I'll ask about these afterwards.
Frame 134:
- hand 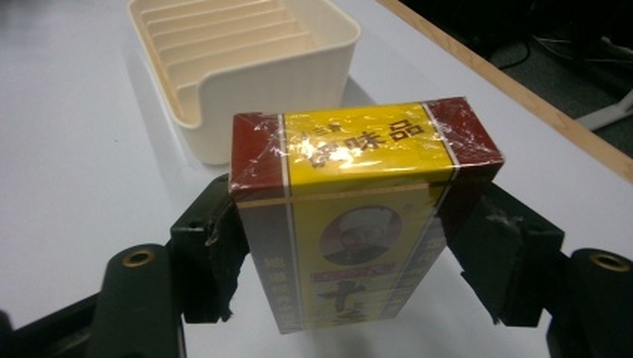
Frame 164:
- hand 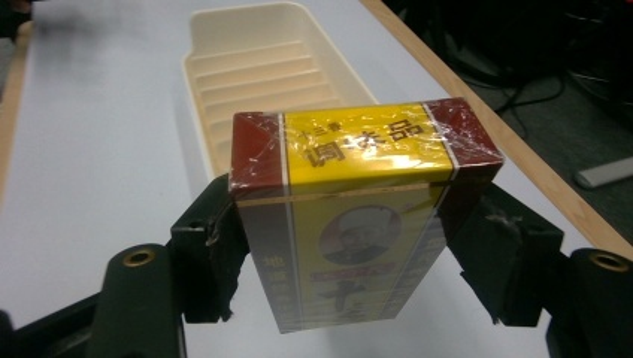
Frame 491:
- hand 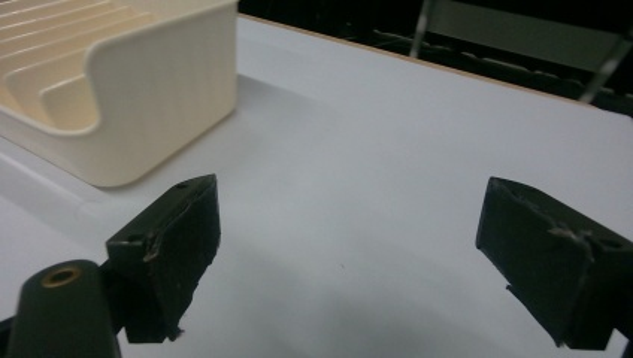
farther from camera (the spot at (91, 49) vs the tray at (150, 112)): The tray at (150, 112).
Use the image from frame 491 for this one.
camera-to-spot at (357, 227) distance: 7.9 in.
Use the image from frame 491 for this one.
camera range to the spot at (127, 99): 6.7 in.
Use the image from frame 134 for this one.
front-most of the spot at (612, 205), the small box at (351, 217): The small box at (351, 217).
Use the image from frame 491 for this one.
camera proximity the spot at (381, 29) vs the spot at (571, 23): The spot at (571, 23).
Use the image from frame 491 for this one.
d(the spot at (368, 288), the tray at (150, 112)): 6.2 in.
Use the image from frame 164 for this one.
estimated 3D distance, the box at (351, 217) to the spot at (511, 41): 67.0 in.
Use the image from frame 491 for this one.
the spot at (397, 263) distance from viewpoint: 7.2 in.
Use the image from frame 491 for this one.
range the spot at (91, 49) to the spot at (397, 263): 7.3 in.
